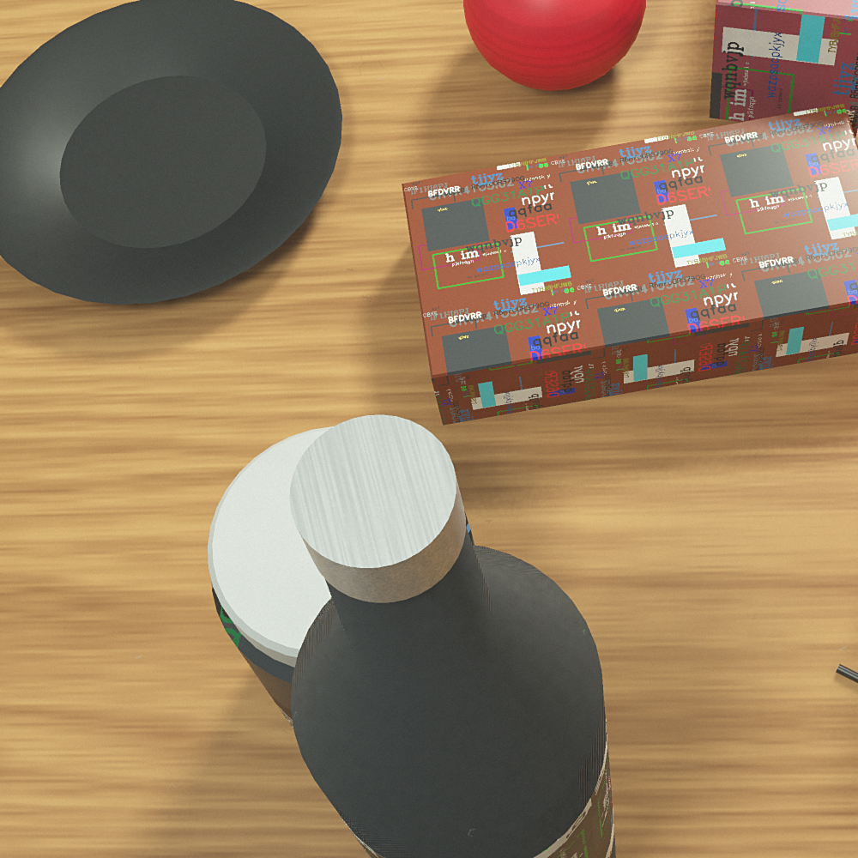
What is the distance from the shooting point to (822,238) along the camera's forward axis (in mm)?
597

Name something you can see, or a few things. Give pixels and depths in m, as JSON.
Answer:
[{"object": "box", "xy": [638, 264], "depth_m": 0.602}, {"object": "plate", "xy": [162, 148], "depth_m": 0.701}]

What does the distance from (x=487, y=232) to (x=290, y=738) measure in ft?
0.68

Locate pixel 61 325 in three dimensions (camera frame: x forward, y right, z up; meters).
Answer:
(0.670, -0.156, 0.044)

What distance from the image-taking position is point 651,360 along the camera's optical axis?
601 millimetres

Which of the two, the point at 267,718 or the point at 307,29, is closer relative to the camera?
the point at 267,718

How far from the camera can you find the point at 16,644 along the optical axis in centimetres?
60.6

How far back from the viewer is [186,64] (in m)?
0.72

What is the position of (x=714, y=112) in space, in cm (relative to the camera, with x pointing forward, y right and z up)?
(67.3, 12.1, 13.4)

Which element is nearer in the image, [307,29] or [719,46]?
[719,46]

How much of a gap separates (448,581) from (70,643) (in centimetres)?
34.2

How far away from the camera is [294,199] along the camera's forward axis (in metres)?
0.67

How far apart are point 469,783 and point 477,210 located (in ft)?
1.04

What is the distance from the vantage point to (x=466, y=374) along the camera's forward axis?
1.942 ft

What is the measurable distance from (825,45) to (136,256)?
29.5 cm

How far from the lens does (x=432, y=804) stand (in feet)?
1.17

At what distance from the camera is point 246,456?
2.069 ft

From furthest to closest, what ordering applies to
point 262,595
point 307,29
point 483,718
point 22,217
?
point 307,29
point 22,217
point 262,595
point 483,718
